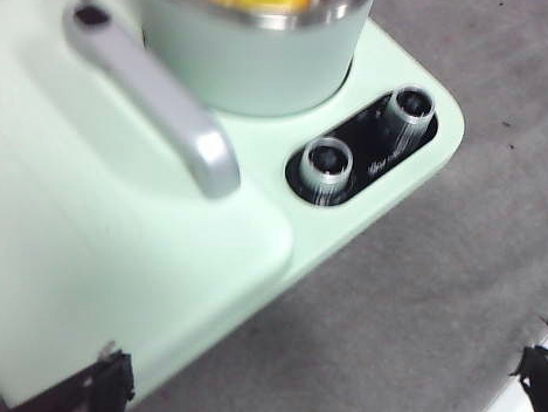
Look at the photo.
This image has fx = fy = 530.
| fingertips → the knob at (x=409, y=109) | 291 millimeters |
